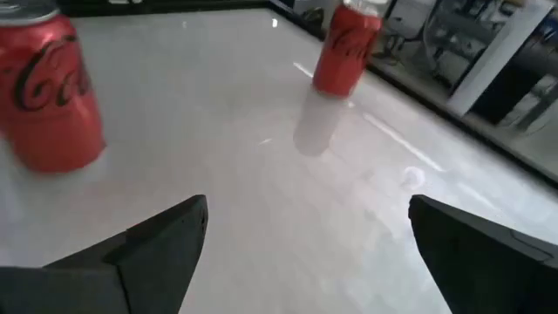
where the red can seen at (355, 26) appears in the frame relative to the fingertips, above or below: above
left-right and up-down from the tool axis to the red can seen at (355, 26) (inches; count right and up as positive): 3, 3
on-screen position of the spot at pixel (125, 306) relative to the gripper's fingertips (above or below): below
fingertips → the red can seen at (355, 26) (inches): 12
